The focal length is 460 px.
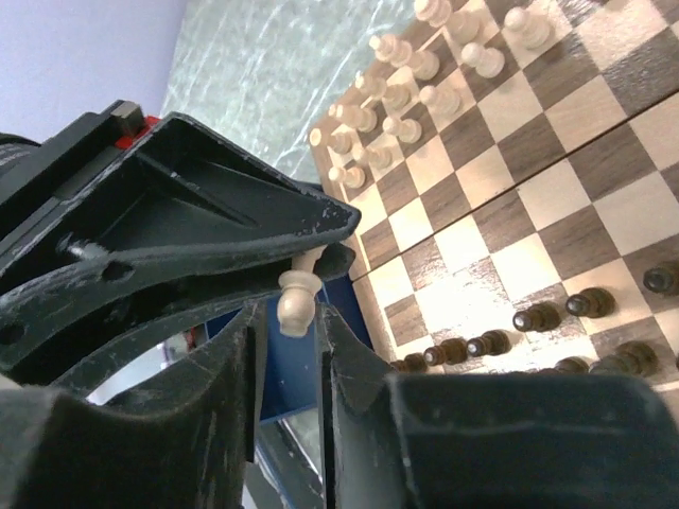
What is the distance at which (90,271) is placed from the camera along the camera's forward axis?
0.130 metres

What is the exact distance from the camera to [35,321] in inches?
4.99

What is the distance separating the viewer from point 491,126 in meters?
0.280

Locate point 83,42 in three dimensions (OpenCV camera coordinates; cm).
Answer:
(-35.8, -29.6, 61.5)

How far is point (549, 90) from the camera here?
25.6 centimetres

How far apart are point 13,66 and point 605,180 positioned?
701 mm

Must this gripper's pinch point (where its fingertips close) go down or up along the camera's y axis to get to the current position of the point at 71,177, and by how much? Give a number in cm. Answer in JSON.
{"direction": "up", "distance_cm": 4.4}

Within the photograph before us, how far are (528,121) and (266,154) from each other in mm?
300

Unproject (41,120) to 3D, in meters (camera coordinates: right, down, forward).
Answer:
(-0.434, -0.196, 0.638)

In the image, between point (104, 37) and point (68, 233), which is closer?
point (68, 233)

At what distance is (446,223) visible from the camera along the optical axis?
30.3 cm

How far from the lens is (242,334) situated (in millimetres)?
114

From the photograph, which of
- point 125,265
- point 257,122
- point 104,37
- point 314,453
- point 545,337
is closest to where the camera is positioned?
point 125,265

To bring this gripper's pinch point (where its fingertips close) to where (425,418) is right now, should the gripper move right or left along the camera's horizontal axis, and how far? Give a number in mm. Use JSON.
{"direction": "right", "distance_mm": 22}

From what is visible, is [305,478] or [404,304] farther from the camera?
[305,478]

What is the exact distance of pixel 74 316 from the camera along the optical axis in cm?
13.5

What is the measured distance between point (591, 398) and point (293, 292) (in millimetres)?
127

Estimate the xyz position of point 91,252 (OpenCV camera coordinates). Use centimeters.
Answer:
(-7.6, 0.0, 13.7)

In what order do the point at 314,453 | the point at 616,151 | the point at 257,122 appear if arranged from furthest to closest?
the point at 257,122 > the point at 314,453 > the point at 616,151

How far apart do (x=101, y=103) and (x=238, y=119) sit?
27.9 cm

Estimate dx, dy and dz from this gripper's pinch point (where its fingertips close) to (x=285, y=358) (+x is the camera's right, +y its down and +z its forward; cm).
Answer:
(-4.0, 8.9, 31.9)

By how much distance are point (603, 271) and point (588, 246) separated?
0.015 metres

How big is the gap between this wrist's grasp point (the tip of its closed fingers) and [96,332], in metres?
0.069

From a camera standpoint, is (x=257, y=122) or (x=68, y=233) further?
(x=257, y=122)

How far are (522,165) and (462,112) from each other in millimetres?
55

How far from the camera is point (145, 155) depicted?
155 mm

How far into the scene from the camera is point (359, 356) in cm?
9.5
